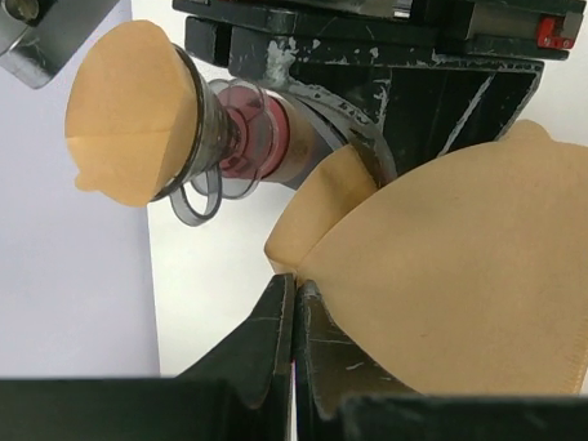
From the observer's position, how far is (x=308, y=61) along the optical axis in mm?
110

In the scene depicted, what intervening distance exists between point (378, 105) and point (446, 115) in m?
0.037

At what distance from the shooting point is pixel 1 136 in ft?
1.784

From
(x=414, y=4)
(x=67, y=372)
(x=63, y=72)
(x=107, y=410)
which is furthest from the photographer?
(x=63, y=72)

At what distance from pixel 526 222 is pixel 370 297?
0.187ft

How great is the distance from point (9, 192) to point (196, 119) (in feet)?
1.141

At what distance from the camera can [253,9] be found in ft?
0.360

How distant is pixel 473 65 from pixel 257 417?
4.92 inches

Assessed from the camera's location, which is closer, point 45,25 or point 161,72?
point 45,25

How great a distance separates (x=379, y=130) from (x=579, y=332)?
0.280ft

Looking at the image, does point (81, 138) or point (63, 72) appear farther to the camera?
point (63, 72)

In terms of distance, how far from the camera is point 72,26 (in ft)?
0.298

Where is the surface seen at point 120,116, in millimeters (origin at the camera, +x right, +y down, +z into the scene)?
(-109, -65, 316)

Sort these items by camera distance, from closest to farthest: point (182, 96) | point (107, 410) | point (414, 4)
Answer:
point (107, 410)
point (414, 4)
point (182, 96)

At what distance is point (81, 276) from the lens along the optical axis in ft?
1.956

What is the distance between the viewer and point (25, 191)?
1.825 ft

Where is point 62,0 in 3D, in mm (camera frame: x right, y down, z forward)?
(-40, -38, 87)

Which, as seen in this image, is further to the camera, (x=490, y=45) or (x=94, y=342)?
(x=94, y=342)

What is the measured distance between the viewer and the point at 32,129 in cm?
57.2

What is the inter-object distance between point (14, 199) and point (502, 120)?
0.532 meters

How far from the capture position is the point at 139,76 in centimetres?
30.4

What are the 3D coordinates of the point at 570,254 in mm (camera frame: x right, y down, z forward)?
(87, 11, 158)

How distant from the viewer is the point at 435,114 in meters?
0.161
